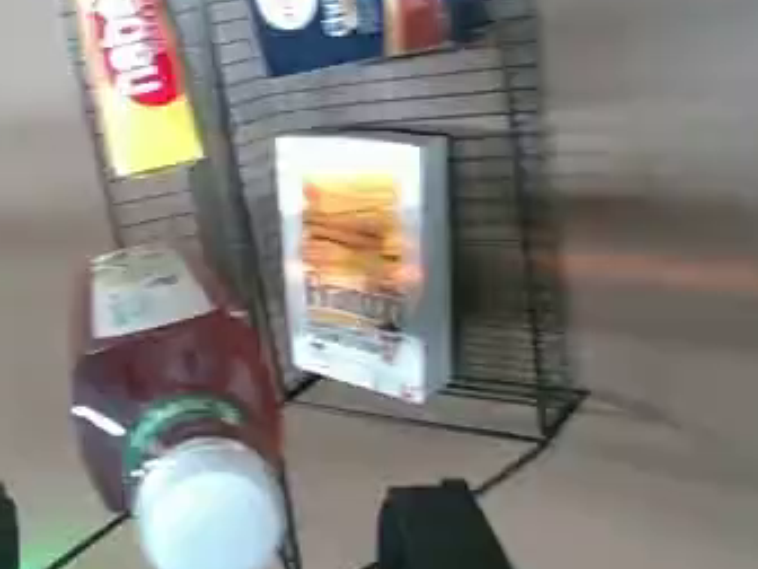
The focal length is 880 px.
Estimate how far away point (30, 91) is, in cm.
74.7
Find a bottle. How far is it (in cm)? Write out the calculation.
Pixel: (174, 394)
Endpoints: (75, 422), (281, 417)
Apparent size = sqrt((281 - 75)**2 + (422 - 417)**2) = 206 px
Physical size ~ 7.4 cm
Distance = focal length * physical size / apparent size = 880 * 7.4 / 206 = 31.6 cm
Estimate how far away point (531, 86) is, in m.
0.48
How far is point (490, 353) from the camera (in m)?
0.54
